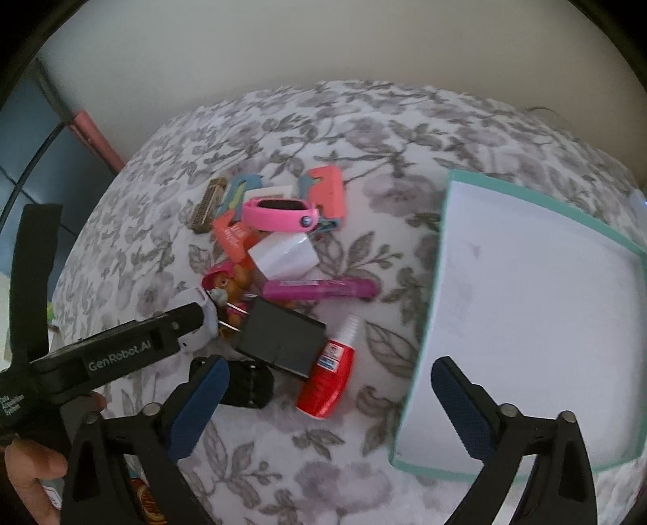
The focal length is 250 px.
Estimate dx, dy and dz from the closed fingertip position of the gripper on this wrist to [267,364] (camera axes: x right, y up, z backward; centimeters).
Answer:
(-3.9, -1.3, -1.8)

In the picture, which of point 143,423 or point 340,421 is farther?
point 340,421

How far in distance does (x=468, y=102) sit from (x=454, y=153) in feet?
0.548

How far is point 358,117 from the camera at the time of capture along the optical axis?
0.938 ft

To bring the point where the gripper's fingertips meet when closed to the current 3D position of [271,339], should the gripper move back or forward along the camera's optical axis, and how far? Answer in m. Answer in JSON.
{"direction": "forward", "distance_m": 0.019}

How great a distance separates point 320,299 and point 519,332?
0.504ft

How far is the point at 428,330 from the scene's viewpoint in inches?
5.40

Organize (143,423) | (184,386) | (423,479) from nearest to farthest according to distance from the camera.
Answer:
(143,423), (184,386), (423,479)

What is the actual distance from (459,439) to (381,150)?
284 mm

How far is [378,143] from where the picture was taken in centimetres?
25.4

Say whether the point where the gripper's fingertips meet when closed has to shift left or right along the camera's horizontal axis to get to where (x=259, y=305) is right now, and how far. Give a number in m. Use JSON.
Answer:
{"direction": "left", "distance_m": 0.043}

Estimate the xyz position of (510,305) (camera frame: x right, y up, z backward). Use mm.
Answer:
(140, -16, -153)

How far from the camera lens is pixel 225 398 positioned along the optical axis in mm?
153

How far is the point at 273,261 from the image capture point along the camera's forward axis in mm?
172

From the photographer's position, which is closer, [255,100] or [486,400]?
[486,400]

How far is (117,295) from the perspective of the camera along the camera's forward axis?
259 millimetres

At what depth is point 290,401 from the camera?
0.166 m

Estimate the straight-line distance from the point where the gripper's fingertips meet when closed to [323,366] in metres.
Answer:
0.029

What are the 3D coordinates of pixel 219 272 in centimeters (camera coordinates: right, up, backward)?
(-8.6, 1.0, -18.4)

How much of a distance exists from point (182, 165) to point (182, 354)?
0.341 meters

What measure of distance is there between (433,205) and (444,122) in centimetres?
15.9

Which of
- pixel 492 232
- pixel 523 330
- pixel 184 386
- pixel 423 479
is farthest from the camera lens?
pixel 492 232

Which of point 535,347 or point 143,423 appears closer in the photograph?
point 143,423

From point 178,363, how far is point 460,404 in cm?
22.8

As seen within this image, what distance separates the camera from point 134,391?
194 mm

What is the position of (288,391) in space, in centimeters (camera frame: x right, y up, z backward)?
(-2.9, -7.8, -17.0)

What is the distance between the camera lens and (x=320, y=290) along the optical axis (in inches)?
6.80
